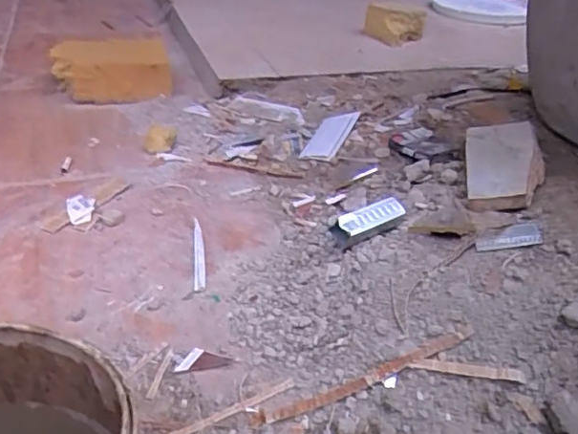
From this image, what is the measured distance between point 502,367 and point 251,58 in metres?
0.790

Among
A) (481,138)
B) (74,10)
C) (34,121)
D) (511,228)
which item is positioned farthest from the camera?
(74,10)

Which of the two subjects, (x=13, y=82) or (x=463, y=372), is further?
(x=13, y=82)

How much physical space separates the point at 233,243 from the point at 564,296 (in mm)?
377

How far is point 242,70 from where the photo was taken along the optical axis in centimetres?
112.6

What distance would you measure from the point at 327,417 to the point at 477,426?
0.128m

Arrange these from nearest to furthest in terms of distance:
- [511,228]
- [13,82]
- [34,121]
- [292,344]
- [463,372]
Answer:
1. [463,372]
2. [292,344]
3. [511,228]
4. [34,121]
5. [13,82]

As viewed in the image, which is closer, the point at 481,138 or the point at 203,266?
the point at 203,266

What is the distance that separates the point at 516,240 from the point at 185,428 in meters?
0.391

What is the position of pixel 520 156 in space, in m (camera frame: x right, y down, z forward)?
(0.299, -0.078, 0.746)

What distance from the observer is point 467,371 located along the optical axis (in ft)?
1.721

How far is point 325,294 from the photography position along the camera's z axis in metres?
0.625

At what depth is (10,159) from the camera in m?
0.876

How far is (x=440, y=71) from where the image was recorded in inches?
46.17

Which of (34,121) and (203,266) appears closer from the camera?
(203,266)

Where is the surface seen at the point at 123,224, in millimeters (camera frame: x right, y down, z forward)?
(-208, 9, 742)

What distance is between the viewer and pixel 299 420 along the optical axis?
1.674 ft

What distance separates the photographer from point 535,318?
55.6 cm

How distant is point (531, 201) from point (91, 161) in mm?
614

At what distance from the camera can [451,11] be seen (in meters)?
1.455

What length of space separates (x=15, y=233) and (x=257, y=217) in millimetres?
297

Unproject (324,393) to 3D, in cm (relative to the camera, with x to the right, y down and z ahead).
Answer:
(3.2, 16.0, 53.1)

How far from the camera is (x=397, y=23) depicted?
121.2cm
